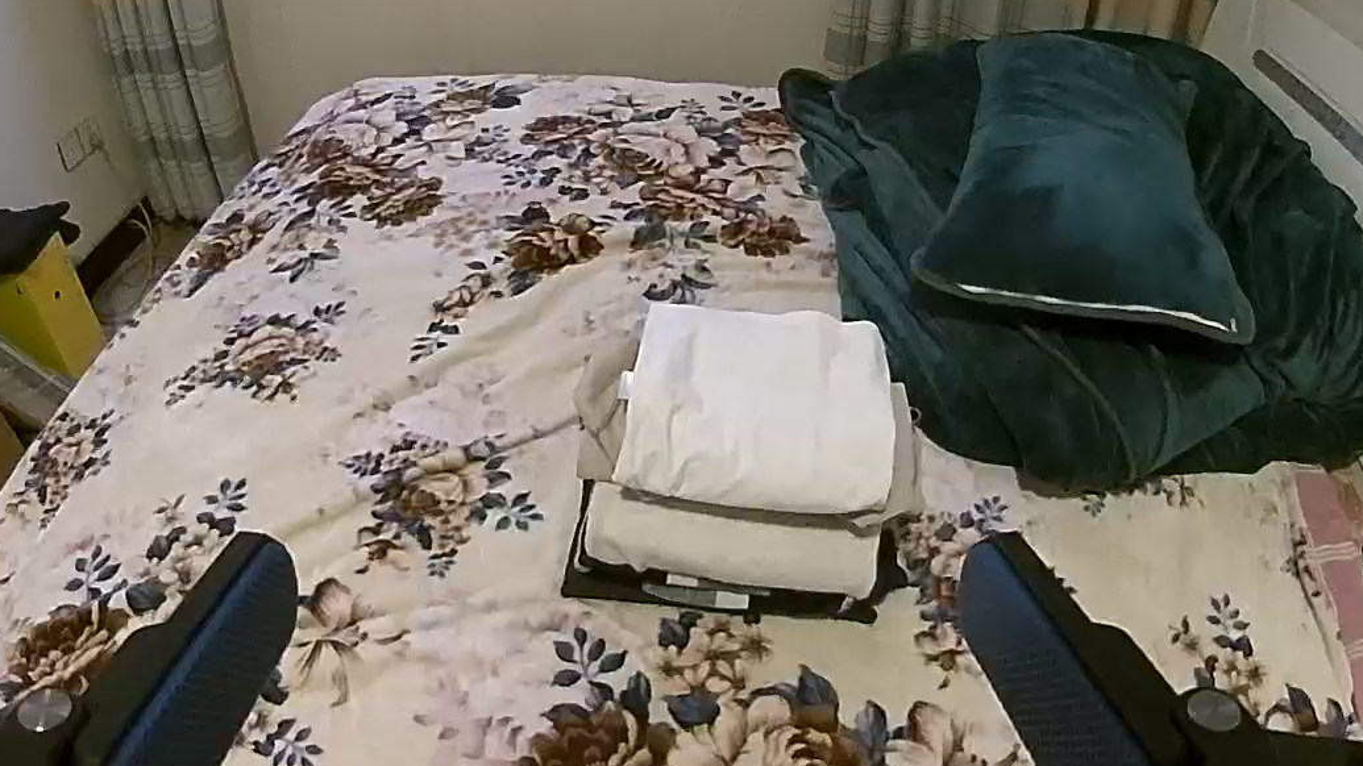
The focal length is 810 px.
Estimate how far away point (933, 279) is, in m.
0.949
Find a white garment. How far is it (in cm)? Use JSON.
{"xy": [759, 413], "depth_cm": 69.6}
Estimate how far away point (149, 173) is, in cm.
204.7
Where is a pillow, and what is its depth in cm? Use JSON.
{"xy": [1073, 211], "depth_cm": 86.5}
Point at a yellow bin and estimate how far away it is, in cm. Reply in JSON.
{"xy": [41, 312], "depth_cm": 150.4}
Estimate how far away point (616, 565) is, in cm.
71.7
